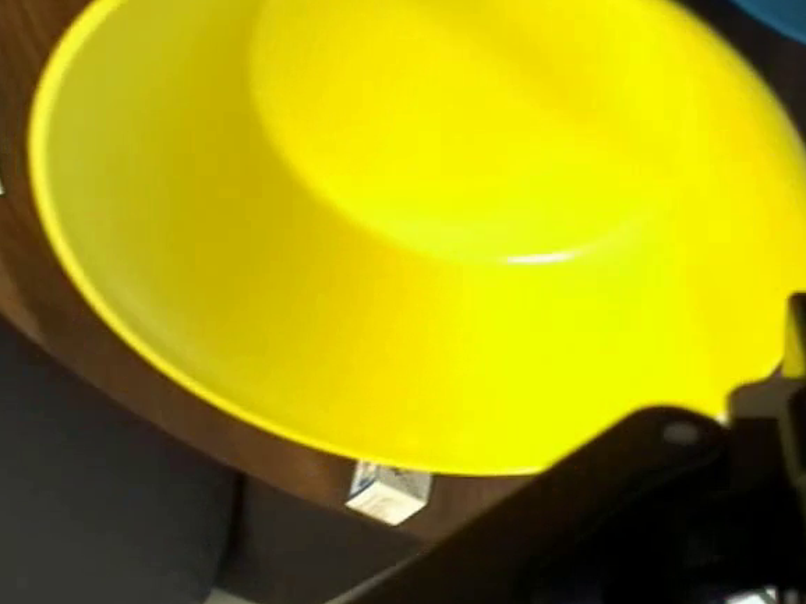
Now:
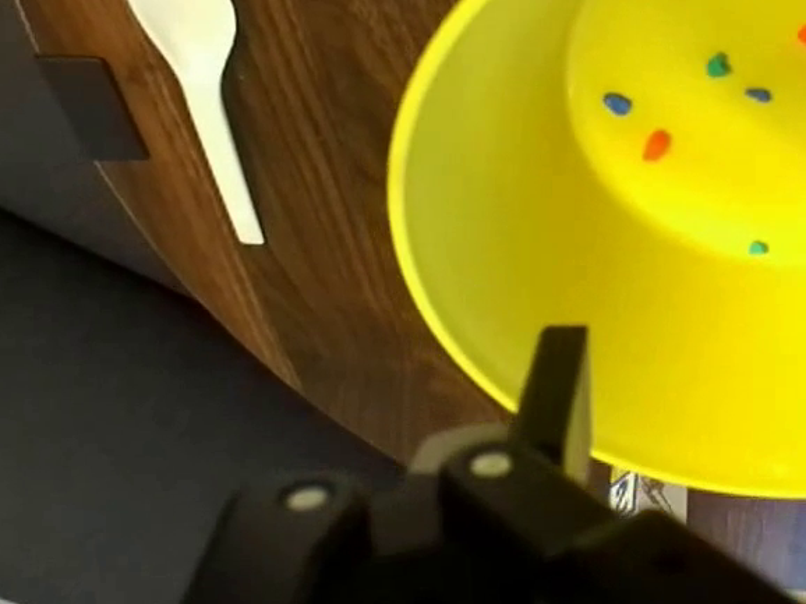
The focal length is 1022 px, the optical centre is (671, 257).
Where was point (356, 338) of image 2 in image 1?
hidden
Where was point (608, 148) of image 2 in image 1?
[299, 142]
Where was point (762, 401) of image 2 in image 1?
[430, 385]
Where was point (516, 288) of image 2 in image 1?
[185, 267]
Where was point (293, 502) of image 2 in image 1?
on the gripper
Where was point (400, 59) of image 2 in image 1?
hidden
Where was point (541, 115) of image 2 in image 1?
[222, 109]
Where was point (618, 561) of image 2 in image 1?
on the gripper
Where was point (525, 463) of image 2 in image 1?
on the gripper
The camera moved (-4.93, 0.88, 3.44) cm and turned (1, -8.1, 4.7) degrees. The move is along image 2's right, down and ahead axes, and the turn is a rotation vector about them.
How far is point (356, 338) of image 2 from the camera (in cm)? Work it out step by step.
Same point in image 1: hidden, so can't triangulate
Estimated depth ≈ 50.8 cm
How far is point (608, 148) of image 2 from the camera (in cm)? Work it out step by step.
Same point in image 1: (299, 142)
Lens distortion: small
Corrected for the turn = (299, 142) rotated by (-1, 8.1, -4.7) degrees = (449, 188)
Shift in x = 449 - 608 = -159 px
Pixels from centre = 449 - 671 = -222 px
Depth = (focal length · move right - pixels from centre · move ahead) / shift = (1022 · (-4.93) - (-222) · 3.44) / (-159) = (-5038.46 - (-763.68)) / (-159) = -4274.78 / (-159) = 26.9 cm
